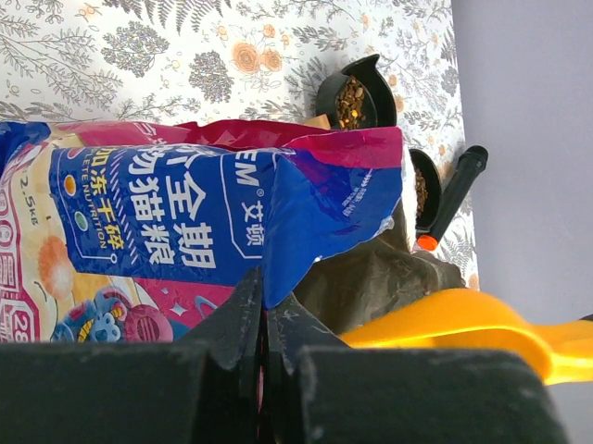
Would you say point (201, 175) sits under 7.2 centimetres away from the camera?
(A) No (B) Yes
A

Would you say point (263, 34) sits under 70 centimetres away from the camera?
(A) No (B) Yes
B

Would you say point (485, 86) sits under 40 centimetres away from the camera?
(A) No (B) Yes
A

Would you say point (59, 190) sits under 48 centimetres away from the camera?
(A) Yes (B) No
A

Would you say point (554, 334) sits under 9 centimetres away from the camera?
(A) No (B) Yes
A

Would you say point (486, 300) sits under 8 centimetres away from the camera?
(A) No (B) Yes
A

